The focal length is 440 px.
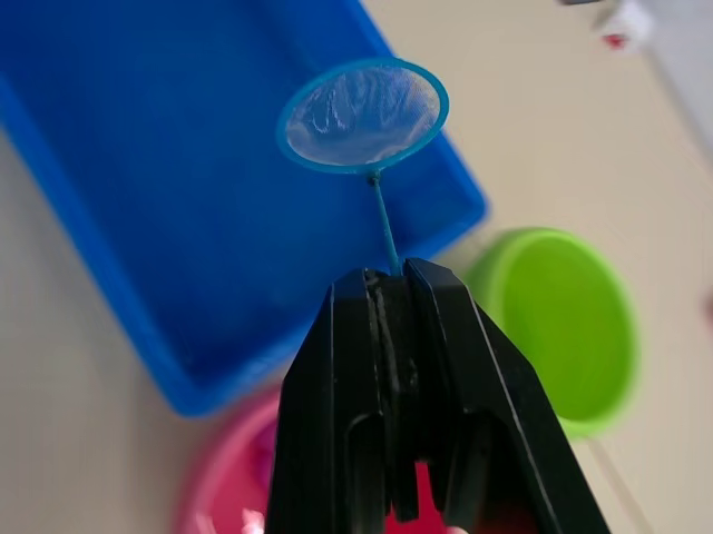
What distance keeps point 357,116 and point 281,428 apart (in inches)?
6.05

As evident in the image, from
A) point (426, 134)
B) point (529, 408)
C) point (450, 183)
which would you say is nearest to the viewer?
point (529, 408)

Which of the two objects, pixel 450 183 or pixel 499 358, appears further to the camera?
pixel 450 183

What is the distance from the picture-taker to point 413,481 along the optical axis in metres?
0.065

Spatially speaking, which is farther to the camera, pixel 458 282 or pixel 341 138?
pixel 341 138

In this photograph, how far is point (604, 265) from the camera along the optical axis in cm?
26.6

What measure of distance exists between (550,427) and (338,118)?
15.8cm

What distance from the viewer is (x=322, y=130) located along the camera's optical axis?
18.7 cm

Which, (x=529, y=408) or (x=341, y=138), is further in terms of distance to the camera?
(x=341, y=138)

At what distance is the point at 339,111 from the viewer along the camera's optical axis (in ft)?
0.614

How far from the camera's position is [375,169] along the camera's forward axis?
0.179 metres

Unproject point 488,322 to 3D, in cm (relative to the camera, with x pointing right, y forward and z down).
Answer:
(2.0, 6.8, 0.9)

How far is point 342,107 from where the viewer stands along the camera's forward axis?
0.612 feet

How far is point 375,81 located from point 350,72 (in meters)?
0.012

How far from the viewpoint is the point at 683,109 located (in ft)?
1.588

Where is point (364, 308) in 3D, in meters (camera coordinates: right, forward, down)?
(0.001, 0.069, 0.007)

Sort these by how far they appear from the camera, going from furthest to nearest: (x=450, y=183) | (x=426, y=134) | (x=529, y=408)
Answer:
(x=450, y=183)
(x=426, y=134)
(x=529, y=408)

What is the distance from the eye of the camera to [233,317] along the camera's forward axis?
0.230 metres

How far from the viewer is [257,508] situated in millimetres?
203

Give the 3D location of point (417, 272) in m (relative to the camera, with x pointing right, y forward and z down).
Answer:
(0.011, 0.079, 0.002)

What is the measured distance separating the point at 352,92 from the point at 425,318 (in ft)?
0.463

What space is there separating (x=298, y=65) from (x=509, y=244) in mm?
177
